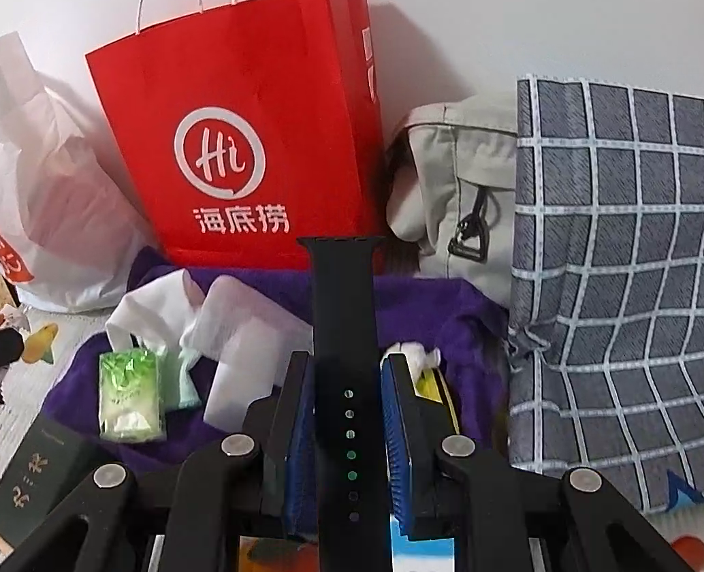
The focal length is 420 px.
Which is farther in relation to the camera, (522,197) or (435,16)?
(435,16)

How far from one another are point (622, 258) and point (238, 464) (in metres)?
0.28

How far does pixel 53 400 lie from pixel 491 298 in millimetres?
395

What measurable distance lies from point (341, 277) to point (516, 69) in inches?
12.83

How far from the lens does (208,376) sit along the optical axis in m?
0.34

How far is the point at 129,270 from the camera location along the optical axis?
1.377 ft

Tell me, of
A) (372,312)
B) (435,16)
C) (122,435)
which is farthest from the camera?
(435,16)

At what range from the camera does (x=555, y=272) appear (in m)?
0.26

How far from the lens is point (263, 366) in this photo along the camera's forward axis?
296 mm

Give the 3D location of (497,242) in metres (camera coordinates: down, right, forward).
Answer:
(-0.033, 0.116, 0.320)

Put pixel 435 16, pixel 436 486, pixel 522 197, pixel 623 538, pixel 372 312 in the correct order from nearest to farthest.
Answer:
pixel 623 538, pixel 436 486, pixel 372 312, pixel 522 197, pixel 435 16

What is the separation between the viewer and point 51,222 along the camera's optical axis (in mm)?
332

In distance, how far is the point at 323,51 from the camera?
25.4 centimetres

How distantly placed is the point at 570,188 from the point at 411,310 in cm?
16.7

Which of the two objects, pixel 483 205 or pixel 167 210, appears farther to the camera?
pixel 167 210

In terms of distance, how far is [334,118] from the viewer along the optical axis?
0.29m

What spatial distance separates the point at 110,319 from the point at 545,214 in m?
0.34

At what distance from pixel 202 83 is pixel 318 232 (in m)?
0.16

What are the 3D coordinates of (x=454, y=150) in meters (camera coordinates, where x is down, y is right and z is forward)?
(-0.103, 0.079, 0.305)

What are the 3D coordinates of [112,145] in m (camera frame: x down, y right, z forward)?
(-0.179, -0.314, 0.462)

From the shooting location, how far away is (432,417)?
0.09 m

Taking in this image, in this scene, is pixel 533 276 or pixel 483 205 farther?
pixel 483 205

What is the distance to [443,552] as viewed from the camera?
176 mm
